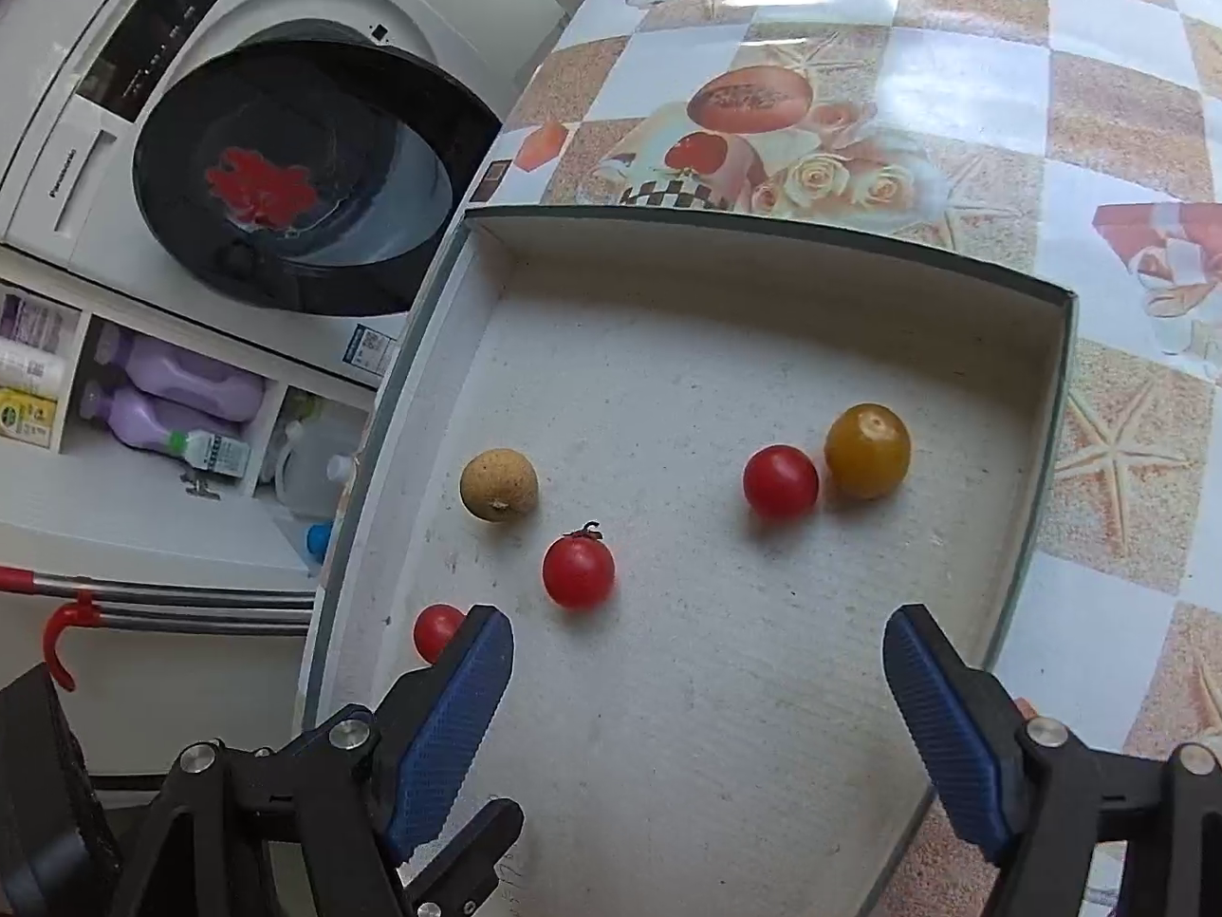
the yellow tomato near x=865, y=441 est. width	2.2 centimetres
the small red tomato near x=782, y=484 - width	2.0 centimetres
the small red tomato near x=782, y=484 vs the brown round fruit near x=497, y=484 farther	the brown round fruit
